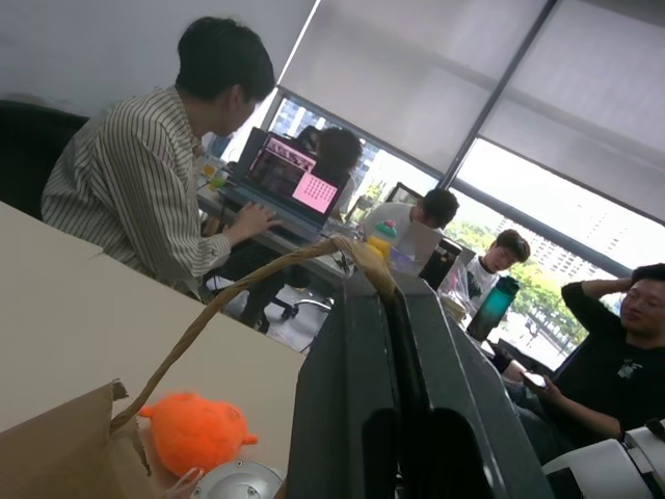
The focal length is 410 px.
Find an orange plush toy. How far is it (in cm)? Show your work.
Location: (200, 431)
Edge pixels: (156, 448), (238, 409)
Size in the image = √((238 − 156)² + (448 − 409)²) = 91 px
True size ≈ 7.9 cm
Distance from the camera = focal length × true size / size in the image = 410 × 7.9 / 91 = 35.6 cm
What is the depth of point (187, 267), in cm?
85.0
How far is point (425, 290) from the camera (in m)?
0.077
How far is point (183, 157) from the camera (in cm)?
84.0
